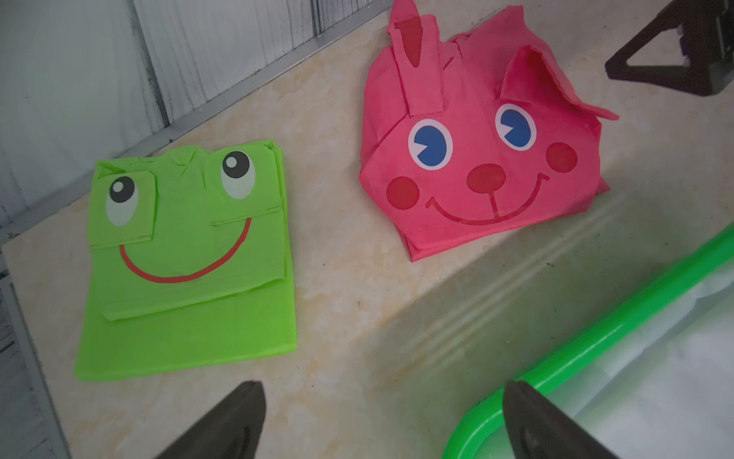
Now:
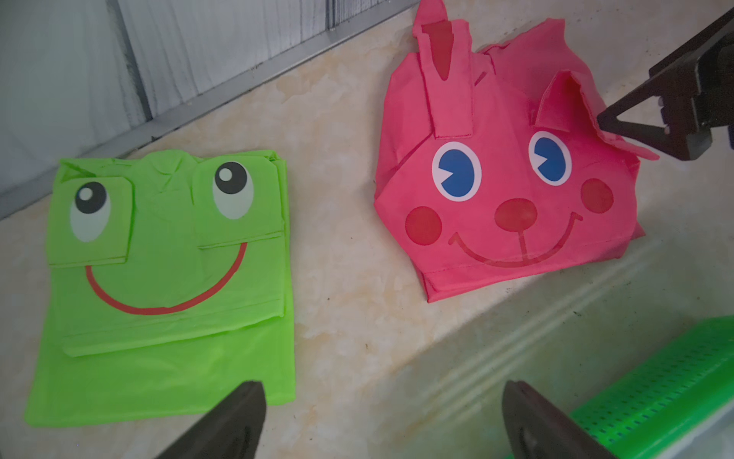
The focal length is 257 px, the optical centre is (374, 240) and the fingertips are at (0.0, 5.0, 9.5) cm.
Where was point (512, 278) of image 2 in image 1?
[485, 234]
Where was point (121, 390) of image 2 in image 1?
[151, 347]
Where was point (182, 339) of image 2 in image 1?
[199, 302]
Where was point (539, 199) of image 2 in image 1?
[507, 163]
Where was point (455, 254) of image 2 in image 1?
[432, 215]
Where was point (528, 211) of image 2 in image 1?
[498, 174]
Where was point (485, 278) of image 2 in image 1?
[461, 236]
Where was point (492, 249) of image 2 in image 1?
[465, 209]
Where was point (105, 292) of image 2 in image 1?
[136, 265]
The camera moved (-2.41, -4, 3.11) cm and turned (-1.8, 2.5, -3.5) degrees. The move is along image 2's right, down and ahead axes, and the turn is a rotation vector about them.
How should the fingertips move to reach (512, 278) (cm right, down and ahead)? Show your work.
Same point in image 1: (485, 234)
Lens distortion: small, but non-square pixels can throw off triangulation
Depth ≈ 23.9 cm
Right of the camera ≈ 12.8 cm
Down from the camera ≈ 3.3 cm
From the fingertips = (right, down, depth) − fingertips = (12.8, 3.3, 23.9) − (0.0, 5.0, 9.5) = (12.8, -1.7, 14.4) cm
Between the fingers? no
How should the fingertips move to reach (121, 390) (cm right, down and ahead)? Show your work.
Same point in image 1: (151, 347)
Lens distortion: small
Corrected for the turn = (151, 347) rotated by (1.8, -2.5, 3.5) degrees = (127, 327)
Parallax in y = 327 − 390 = -63 px
Pixels from centre = 327 − 240 = 87 px
Depth = (focal length × move down − pixels from centre × move ahead) / parallax = (257 × (-4) − 87 × 3.11) / (-63) = (-1028 − 270.57) / (-63) = -1298.57 / (-63) = 20.6 cm
Right of the camera ≈ -20.4 cm
Down from the camera ≈ 11.3 cm
From the fingertips = (right, down, depth) − fingertips = (-20.4, 11.3, 20.6) − (0.0, 5.0, 9.5) = (-20.4, 6.3, 11.1) cm
Between the fingers? no
